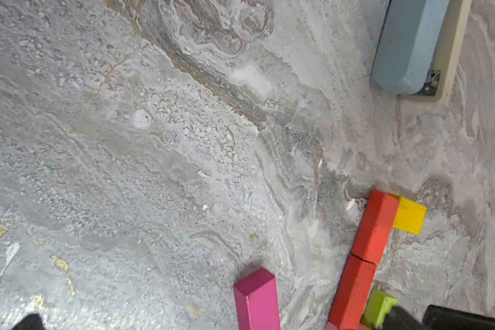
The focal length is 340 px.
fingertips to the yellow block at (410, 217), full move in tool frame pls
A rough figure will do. right by 193 mm, down by 135 mm, forward by 201 mm
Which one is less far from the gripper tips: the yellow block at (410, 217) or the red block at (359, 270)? the red block
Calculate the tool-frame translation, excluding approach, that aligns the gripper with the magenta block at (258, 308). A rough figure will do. right by 31 mm, down by 123 mm
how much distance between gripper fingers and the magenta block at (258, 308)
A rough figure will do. about 160 mm
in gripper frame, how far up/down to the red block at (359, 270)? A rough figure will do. down by 151 mm
